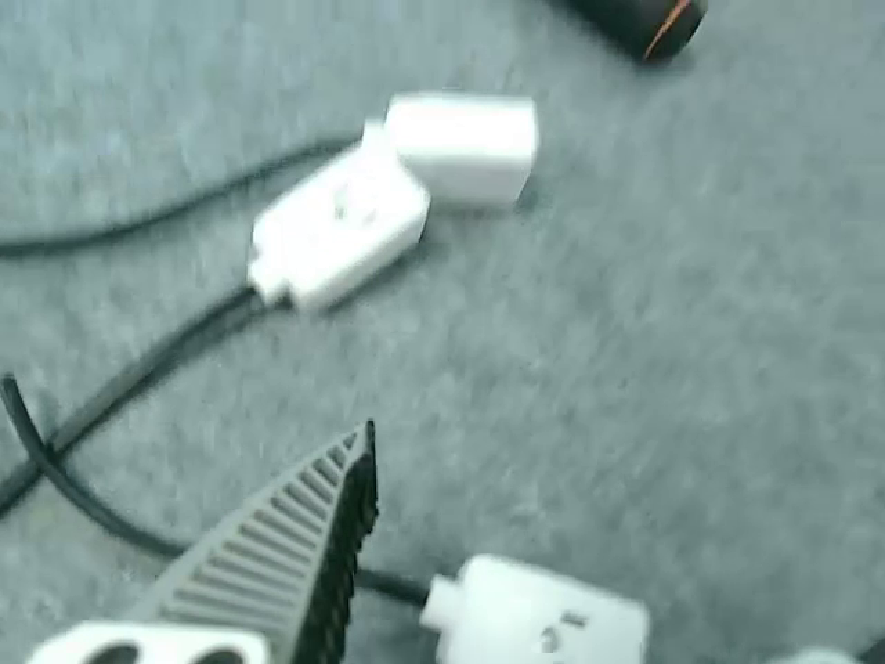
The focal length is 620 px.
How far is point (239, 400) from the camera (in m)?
0.182
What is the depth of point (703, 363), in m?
0.222
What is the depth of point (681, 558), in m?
0.193
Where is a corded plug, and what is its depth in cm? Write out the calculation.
Location: (508, 612)
Opposite edges: (425, 610), (645, 610)
Span in the image = 645 - 425 = 220 px
Real span ≈ 5.7 cm
Depth = focal length × real span / span in the image = 620 × 5.7 / 220 = 16.1 cm
